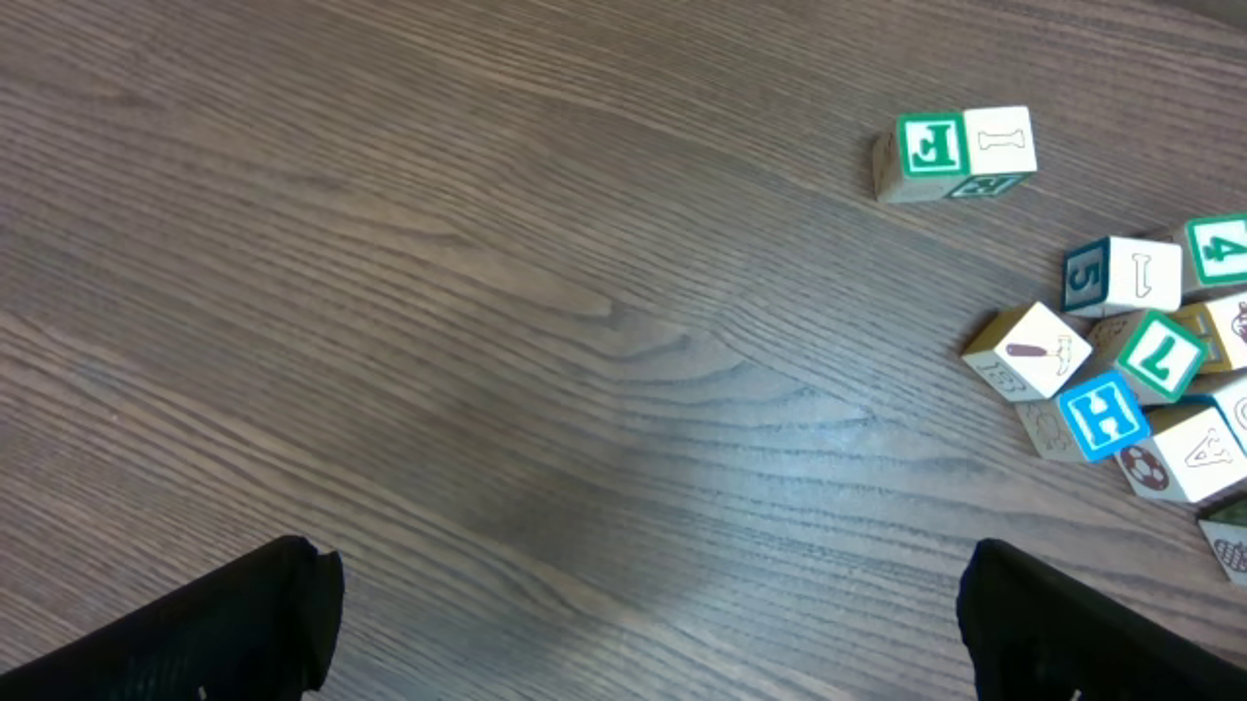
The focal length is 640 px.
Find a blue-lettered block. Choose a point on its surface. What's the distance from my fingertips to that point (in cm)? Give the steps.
Where the fingertips would meet: at (618, 575), depth ≈ 9.5 cm
Blue-lettered block: at (1101, 411), depth ≈ 26.1 cm
Ahead = object depth − fingertip depth = 26.1 − 9.5 = 16.6 cm
Right of the fingertips ≈ 20.0 cm
Down from the fingertips ≈ -0.9 cm
Total distance = √(ahead² + right² + down²) = √(16.6² + 20.0² + (-0.9)²) = 26.0 cm
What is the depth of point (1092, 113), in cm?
31.2
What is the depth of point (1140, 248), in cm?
27.0
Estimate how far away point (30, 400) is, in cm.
30.0
